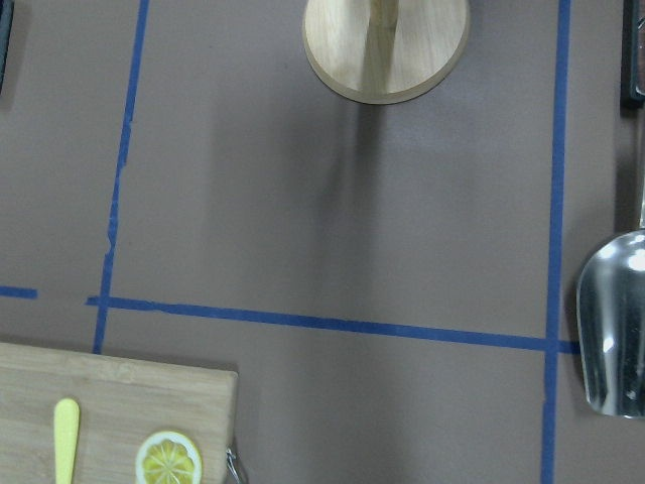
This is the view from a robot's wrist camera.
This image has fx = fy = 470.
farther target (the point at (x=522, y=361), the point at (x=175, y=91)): The point at (x=175, y=91).
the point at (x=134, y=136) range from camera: 459mm.
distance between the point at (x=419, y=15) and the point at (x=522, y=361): 311mm.
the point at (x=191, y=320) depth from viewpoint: 429mm.
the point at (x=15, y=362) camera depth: 434mm.
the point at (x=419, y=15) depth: 415mm.
